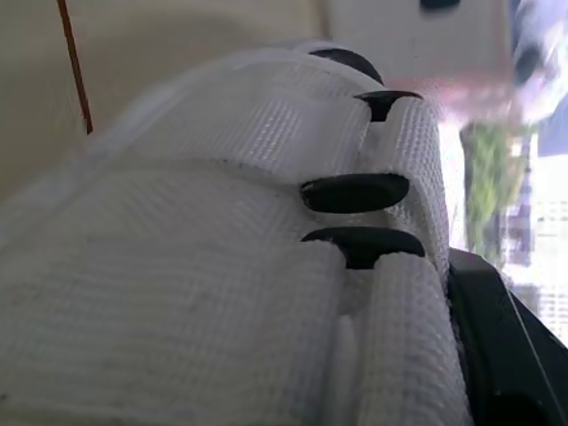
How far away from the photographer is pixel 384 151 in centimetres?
7.9

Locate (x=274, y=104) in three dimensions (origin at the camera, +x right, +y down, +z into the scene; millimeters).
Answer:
(-2, -21, 99)

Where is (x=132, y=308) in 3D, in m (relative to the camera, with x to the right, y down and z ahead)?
(-0.020, 0.013, 0.068)

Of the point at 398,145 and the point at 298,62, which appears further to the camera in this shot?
the point at 298,62

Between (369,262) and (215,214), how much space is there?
25 millimetres

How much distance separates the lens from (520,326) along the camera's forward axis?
6.2 centimetres

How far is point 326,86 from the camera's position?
0.352ft

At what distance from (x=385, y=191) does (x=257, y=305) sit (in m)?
0.025

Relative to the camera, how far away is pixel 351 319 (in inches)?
2.42

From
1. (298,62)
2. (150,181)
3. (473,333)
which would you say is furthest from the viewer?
(298,62)

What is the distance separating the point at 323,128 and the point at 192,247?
33 millimetres

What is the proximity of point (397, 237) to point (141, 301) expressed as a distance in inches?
1.38

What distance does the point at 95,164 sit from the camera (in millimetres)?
95

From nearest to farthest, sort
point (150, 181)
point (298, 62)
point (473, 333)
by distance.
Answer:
point (473, 333) < point (150, 181) < point (298, 62)

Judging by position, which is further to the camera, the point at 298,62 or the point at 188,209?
the point at 298,62

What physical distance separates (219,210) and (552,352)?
0.050 m

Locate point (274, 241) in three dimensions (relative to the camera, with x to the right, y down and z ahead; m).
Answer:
(-0.001, 0.004, 0.071)

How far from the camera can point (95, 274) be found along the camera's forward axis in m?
0.072

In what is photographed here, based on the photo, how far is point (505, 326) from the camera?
6.2 cm

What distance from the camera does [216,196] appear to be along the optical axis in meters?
0.078

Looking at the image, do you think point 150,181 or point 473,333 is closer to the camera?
point 473,333

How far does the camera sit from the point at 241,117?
0.096 meters
